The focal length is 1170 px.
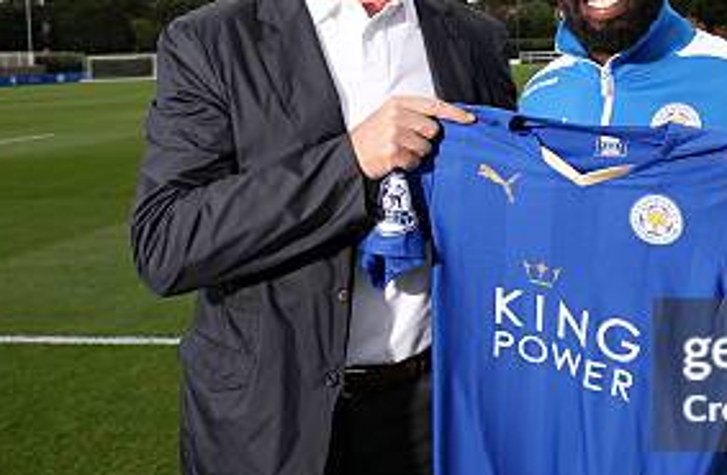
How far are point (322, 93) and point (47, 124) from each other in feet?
88.3

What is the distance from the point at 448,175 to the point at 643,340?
0.51 m

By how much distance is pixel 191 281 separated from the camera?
2.25 metres

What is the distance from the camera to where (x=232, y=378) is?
8.01ft

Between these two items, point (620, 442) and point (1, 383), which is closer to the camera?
point (620, 442)

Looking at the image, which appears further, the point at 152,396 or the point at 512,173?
the point at 152,396

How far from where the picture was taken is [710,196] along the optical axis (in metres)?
2.17

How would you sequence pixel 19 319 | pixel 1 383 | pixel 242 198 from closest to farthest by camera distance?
pixel 242 198 < pixel 1 383 < pixel 19 319

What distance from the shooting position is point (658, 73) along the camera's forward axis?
2.35 metres

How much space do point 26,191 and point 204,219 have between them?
13543 mm

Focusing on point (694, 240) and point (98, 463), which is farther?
point (98, 463)

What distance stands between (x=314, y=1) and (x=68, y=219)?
1044 cm

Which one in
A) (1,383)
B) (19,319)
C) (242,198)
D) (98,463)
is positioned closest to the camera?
(242,198)

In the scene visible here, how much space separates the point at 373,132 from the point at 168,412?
399 centimetres

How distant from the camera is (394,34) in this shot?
259 cm

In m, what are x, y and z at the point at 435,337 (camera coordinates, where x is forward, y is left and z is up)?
(2.40, -0.15, -0.20)

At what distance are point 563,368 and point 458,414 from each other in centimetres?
26

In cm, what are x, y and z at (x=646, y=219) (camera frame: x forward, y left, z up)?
(224, -55, 3)

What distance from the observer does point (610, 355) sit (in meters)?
2.26

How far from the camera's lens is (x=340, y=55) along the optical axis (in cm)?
255

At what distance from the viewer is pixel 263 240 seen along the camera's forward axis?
7.16ft

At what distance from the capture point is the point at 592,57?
2458 mm

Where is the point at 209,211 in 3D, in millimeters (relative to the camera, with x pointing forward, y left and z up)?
(2212, 280, 48)
